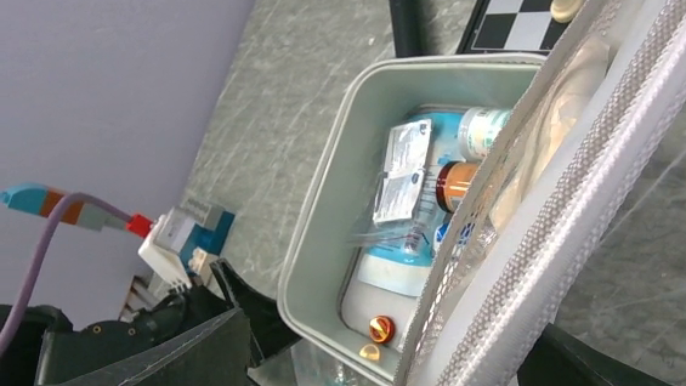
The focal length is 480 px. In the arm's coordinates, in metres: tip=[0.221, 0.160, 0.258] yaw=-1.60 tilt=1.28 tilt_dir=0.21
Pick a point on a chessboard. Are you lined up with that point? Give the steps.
Chessboard: at (511, 20)
Going straight down, the gripper lands at: (610, 374)
Gap right in the picture ≈ -0.036 m
Gap up in the picture ≈ 0.311 m
Picture right, in the arm's axes = (cos(yaw), sin(yaw)) = (cos(-1.60), sin(-1.60)) = (-0.029, -1.000)
Picture up, in the arm's axes = (-sin(yaw), cos(yaw)) = (1.000, -0.029)
Move = gap right × picture right + gap up × picture up = -0.036 × (-0.029, -1.000) + 0.311 × (1.000, -0.029) = (0.312, 0.027) m
Target = tip + move = (0.221, 0.160) + (0.312, 0.027) = (0.533, 0.187) m
Distance to move = √(0.312² + 0.027²) = 0.313 m
Lined up (within 0.02 m)? 0.313 ≥ 0.02, so no
